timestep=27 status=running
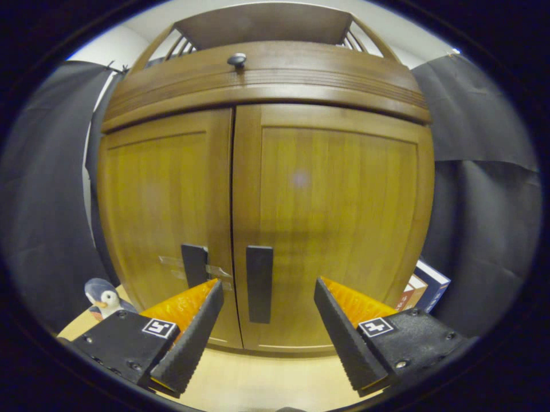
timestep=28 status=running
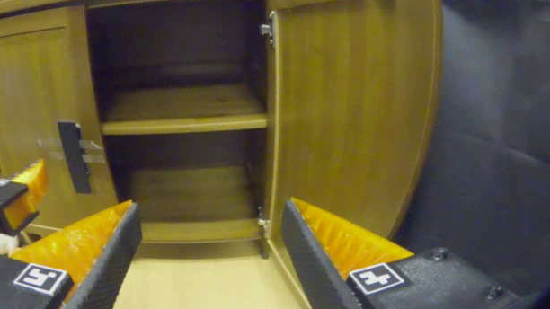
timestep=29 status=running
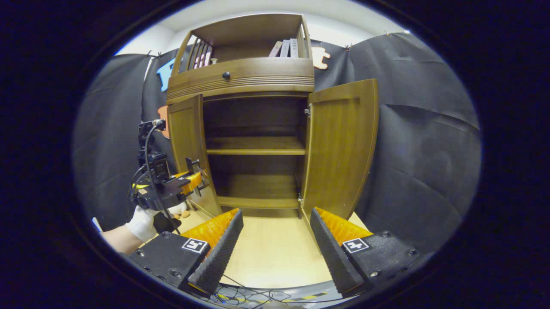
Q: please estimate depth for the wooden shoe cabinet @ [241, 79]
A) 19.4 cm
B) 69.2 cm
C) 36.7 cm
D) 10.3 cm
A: C
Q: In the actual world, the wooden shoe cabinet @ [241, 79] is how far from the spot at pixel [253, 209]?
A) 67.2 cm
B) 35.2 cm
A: A
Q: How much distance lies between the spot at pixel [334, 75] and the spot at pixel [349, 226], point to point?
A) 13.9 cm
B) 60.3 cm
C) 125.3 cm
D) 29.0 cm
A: C
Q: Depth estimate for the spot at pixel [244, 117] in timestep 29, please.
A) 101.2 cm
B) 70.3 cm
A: B
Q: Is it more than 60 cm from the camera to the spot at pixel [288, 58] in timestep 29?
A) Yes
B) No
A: B
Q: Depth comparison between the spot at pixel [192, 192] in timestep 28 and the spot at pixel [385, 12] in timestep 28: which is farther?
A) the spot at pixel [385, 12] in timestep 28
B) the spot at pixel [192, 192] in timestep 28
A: B
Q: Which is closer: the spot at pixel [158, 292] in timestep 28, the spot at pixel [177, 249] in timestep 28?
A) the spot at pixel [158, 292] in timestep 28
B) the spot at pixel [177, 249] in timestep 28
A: A
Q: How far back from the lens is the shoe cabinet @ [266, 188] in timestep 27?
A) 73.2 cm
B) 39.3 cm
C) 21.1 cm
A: C
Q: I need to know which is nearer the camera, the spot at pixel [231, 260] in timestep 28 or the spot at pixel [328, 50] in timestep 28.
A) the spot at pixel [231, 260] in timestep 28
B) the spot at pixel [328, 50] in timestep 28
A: B
